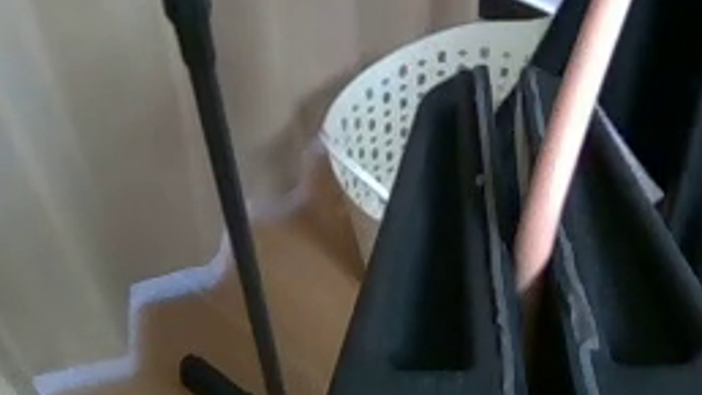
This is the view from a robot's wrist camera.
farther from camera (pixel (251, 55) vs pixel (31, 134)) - Pixel (251, 55).
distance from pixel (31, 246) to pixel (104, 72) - 21.6cm.
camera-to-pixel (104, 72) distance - 98.9cm.
